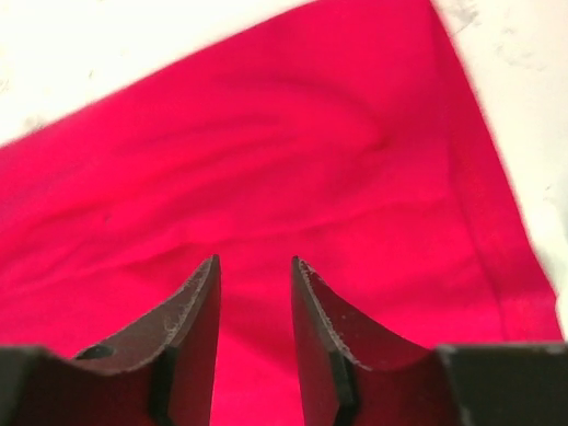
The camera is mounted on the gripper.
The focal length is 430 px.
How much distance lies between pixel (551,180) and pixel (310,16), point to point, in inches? About 6.2 in, straight-line.
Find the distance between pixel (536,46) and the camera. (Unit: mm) Estimated at 224 mm.
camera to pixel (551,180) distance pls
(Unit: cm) That's 22.9 cm.
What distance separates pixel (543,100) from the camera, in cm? 22.6 cm, roughly.
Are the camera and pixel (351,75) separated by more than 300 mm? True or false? False.
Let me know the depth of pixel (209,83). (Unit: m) It's 0.255 m away.
